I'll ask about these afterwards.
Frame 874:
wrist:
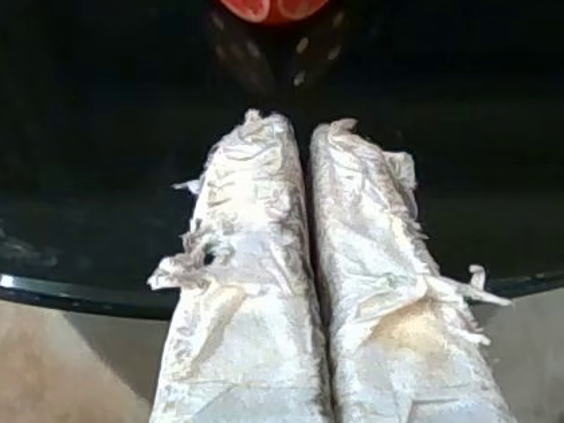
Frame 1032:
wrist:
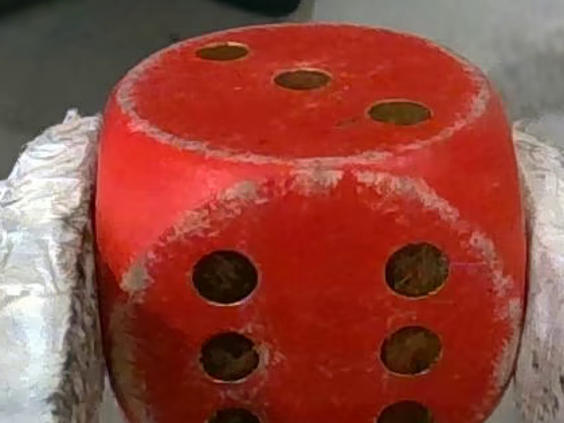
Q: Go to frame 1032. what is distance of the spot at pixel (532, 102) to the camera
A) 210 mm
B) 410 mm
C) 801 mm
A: C
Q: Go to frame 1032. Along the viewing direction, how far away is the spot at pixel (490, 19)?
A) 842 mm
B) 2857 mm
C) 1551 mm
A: A
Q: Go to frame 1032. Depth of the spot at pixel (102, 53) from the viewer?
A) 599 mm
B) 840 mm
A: B
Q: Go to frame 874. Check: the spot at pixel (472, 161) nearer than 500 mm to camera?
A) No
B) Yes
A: B
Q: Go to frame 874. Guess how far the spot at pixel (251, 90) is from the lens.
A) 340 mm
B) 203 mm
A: A
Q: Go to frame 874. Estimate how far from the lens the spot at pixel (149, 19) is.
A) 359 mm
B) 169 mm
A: A
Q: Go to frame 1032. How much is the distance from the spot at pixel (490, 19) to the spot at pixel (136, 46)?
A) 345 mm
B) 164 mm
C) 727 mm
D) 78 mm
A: A
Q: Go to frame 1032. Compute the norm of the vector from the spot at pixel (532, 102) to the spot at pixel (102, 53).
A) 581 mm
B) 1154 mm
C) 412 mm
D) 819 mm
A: C
